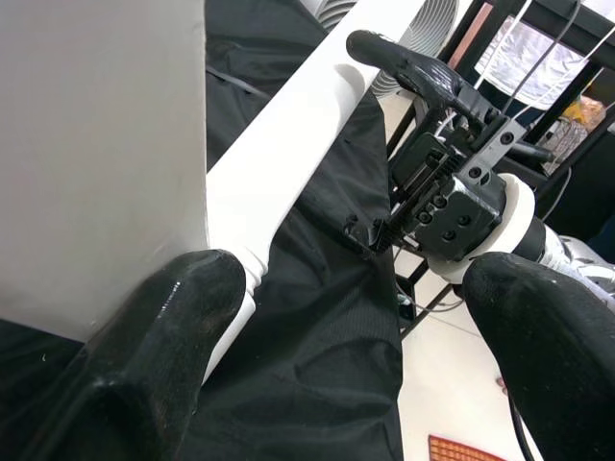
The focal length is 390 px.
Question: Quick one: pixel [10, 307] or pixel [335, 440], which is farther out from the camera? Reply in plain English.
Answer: Of pixel [335, 440] and pixel [10, 307], the one farther from the camera is pixel [335, 440].

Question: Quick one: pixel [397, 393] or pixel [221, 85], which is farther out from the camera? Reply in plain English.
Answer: Of pixel [221, 85] and pixel [397, 393], the one farther from the camera is pixel [221, 85].

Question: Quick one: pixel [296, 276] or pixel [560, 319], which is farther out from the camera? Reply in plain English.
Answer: Of pixel [560, 319] and pixel [296, 276], the one farther from the camera is pixel [296, 276].

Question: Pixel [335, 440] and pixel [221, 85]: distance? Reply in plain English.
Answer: The distance from pixel [335, 440] to pixel [221, 85] is 32.3 cm.

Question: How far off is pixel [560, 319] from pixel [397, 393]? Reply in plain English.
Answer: The real-world distance between pixel [397, 393] and pixel [560, 319] is approximately 13.9 cm.

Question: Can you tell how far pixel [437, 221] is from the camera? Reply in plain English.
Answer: The camera's distance to pixel [437, 221] comes out to 19.9 cm.

